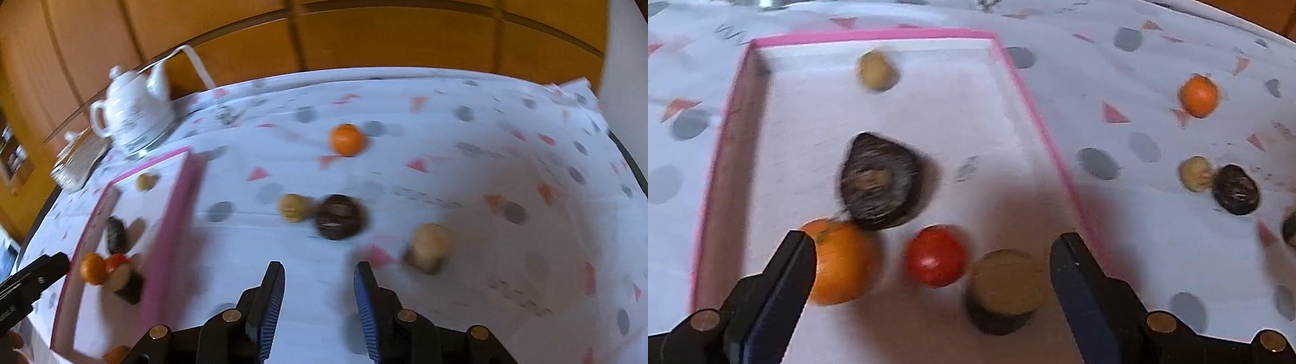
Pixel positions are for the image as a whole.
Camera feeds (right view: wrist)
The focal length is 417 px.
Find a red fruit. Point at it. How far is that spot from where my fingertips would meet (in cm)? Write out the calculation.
Where the fingertips would meet: pixel (930, 232), depth ≈ 13.1 cm
Red fruit: pixel (936, 254), depth ≈ 18.3 cm
Ahead = object depth − fingertip depth = 18.3 − 13.1 = 5.2 cm
Right of the fingertips ≈ 0.2 cm
Down from the fingertips ≈ 2.5 cm
Straight-line distance = √(ahead² + right² + down²) = √(5.2² + 0.2² + 2.5²) = 5.8 cm
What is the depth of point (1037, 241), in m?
0.219
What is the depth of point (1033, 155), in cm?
25.3
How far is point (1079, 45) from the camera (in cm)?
36.5
